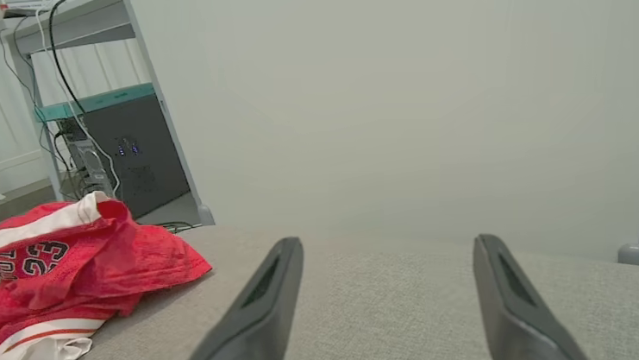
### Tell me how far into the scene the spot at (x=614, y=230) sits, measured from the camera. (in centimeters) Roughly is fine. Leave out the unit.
56

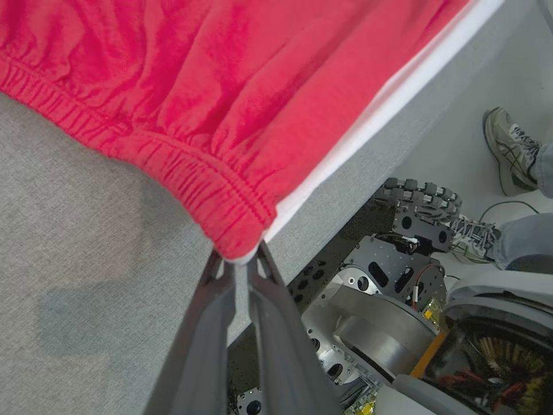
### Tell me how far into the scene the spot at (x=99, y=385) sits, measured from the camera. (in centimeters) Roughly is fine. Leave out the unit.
17

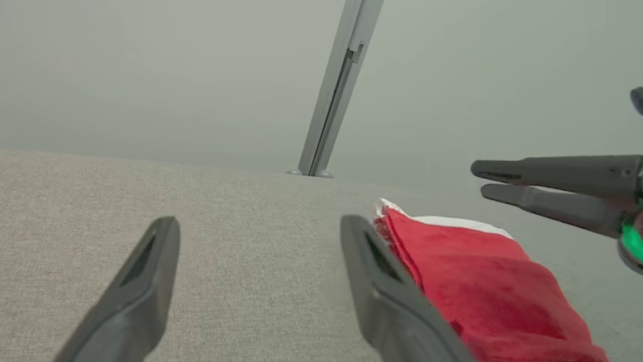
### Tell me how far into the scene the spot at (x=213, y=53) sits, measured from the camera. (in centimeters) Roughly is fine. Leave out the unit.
66

